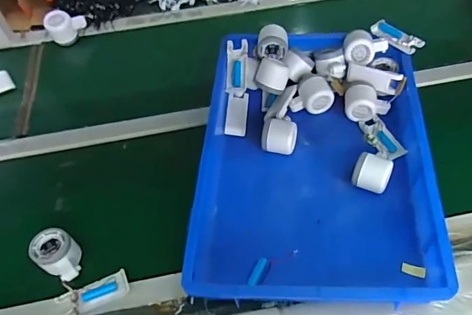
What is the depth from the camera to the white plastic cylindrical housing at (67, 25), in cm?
96.6
